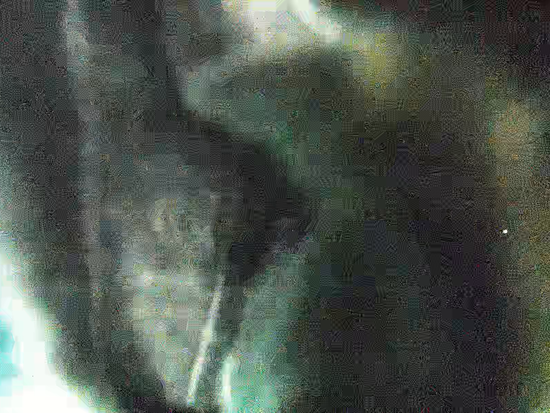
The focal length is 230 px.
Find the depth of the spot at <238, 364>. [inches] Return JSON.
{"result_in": 2.7}
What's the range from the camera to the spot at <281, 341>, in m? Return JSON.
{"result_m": 0.066}
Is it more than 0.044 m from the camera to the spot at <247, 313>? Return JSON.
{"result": true}
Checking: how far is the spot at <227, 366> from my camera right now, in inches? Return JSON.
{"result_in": 2.6}
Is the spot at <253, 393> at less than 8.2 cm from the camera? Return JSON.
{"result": true}
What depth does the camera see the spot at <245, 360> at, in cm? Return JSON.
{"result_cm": 6.5}
